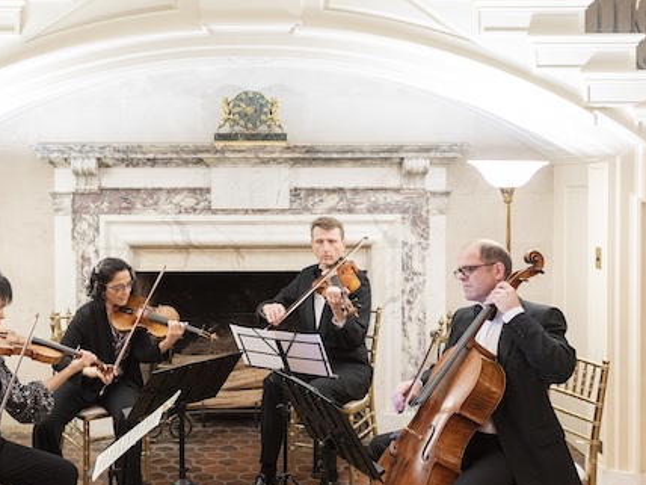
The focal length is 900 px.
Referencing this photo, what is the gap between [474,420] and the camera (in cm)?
327

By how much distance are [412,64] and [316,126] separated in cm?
120

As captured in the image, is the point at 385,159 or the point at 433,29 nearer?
the point at 433,29

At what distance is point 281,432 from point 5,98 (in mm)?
2388

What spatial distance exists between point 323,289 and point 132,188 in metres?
1.84

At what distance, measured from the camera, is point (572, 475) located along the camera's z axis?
138 inches

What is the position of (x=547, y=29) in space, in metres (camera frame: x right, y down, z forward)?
(1.15, -1.09, 4.74)

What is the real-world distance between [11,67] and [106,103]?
138cm

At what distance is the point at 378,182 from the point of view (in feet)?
19.7

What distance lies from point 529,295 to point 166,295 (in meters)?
2.50

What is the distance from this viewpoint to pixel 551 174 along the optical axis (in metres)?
6.20

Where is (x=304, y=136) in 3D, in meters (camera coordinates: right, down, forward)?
(-0.13, -0.70, 5.99)

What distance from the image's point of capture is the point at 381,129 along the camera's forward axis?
19.9 feet

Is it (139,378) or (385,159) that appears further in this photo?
(385,159)

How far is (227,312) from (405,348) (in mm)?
1284

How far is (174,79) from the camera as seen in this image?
5.88 meters

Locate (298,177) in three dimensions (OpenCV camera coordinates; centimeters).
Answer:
(-17, -43, 596)

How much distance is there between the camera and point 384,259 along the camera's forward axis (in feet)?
19.9

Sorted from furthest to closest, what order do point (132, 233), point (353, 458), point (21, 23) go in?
point (132, 233)
point (21, 23)
point (353, 458)

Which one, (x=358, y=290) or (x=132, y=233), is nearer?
(x=358, y=290)

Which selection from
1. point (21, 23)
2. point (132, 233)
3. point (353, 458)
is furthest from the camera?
point (132, 233)

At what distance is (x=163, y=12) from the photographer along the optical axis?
4517 mm

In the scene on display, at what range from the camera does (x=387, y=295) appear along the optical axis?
6.08 metres
